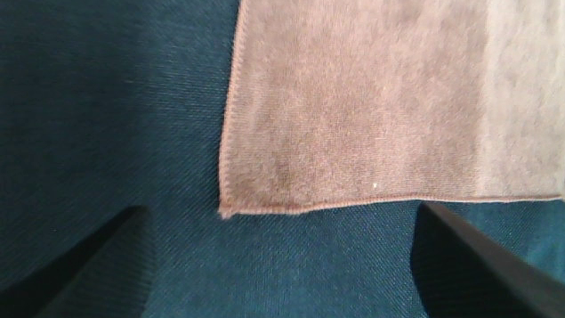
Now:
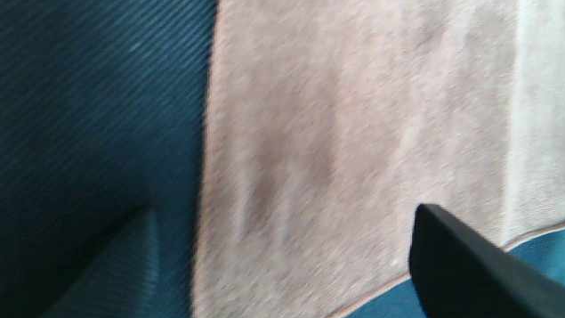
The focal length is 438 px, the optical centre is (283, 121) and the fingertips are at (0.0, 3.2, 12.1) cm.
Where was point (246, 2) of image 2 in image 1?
out of view
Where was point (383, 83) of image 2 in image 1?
[366, 46]
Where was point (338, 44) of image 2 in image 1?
[330, 12]
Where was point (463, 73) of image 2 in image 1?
[438, 51]
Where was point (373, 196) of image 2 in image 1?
[356, 128]
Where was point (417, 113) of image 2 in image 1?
[396, 73]
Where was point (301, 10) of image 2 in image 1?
out of view
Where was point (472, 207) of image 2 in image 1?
[447, 159]
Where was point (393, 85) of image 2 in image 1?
[375, 49]
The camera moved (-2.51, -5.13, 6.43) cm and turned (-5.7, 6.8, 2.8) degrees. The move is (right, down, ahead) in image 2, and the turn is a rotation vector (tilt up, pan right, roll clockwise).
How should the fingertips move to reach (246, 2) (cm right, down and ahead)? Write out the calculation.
Same point in image 1: out of view, so can't triangulate
Estimated depth: about 12.9 cm
Right of the camera = (x - centre x) * depth / focal length = (246 - 283) * 12.9 / 438 = -1.1 cm
Down from the camera = (y - centre y) * depth / focal length = (2 - 121) * 12.9 / 438 = -3.5 cm
From the fingertips = (right, down, depth) - fingertips = (-1.1, -3.5, 12.9) - (0.0, 3.2, 12.1) = (-1.1, -6.7, 0.8) cm
Would closing now pinch that exact spot? no
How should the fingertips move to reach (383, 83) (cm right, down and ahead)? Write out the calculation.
Same point in image 1: (366, 46)
Lens distortion: small
Without the rotation = (366, 46) rotated by (5.7, -6.8, -2.8) degrees = (309, -1)
Shift in y = -1 - 83 = -84 px
Pixels from centre = -1 - 121 = -122 px
Depth = (focal length * move down - pixels from centre * move ahead) / shift = (438 * (-5.13) - (-122) * 6.43) / (-84) = (-2246.94 - (-784.46)) / (-84) = -1462.48 / (-84) = 17.4 cm
Right of the camera = (x - centre x) * depth / focal length = (383 - 283) * 17.4 / 438 = 4.0 cm
Down from the camera = (y - centre y) * depth / focal length = (83 - 121) * 17.4 / 438 = -1.5 cm
From the fingertips = (right, down, depth) - fingertips = (4.0, -1.5, 17.4) - (0.0, 3.2, 12.1) = (4.0, -4.7, 5.3) cm
Would closing now pinch that exact spot? no
